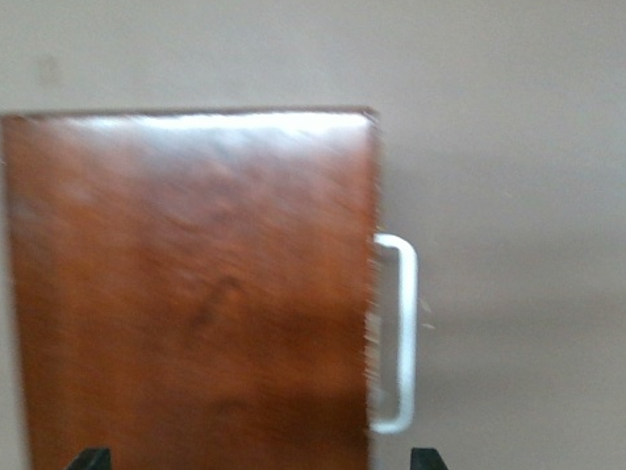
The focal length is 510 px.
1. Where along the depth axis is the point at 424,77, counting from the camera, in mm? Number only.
552
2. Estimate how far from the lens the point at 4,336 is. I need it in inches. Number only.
22.0
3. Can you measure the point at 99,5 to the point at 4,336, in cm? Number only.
37.7
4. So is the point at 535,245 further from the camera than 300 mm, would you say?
Yes
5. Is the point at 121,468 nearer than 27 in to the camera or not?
Yes
